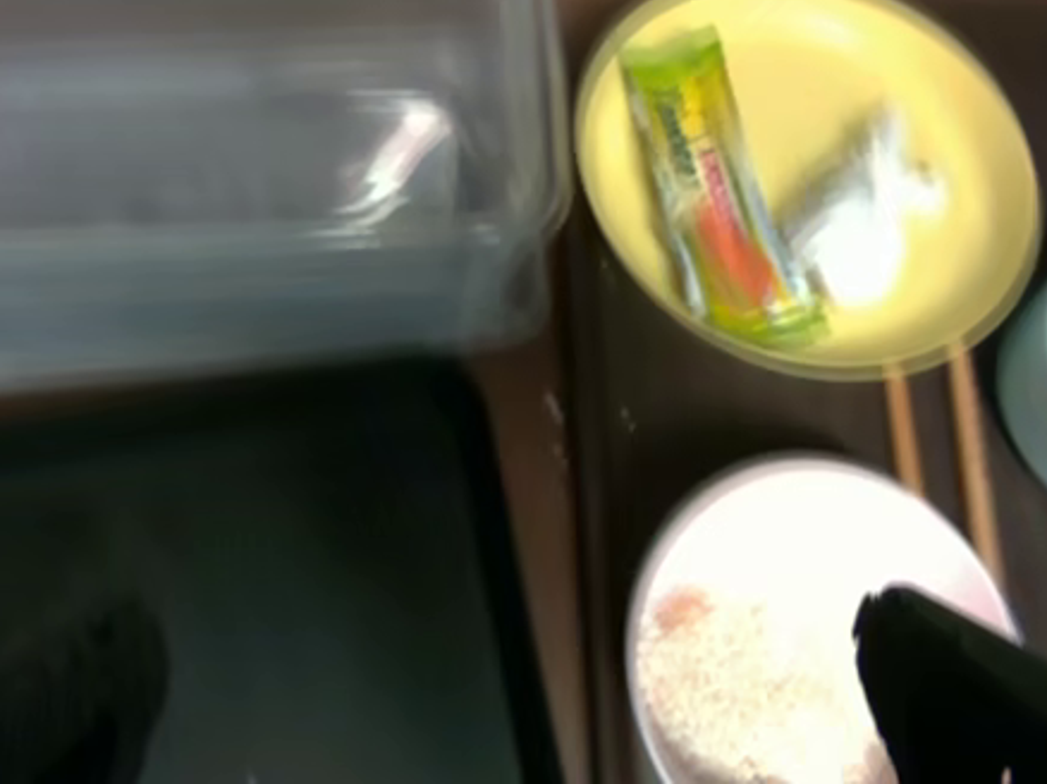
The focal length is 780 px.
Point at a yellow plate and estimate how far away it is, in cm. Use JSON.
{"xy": [837, 53], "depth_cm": 34.4}
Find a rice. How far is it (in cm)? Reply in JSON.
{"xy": [751, 689], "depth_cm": 26.6}
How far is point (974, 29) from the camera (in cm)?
36.4
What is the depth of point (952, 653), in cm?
7.8
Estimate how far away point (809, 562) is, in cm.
27.9
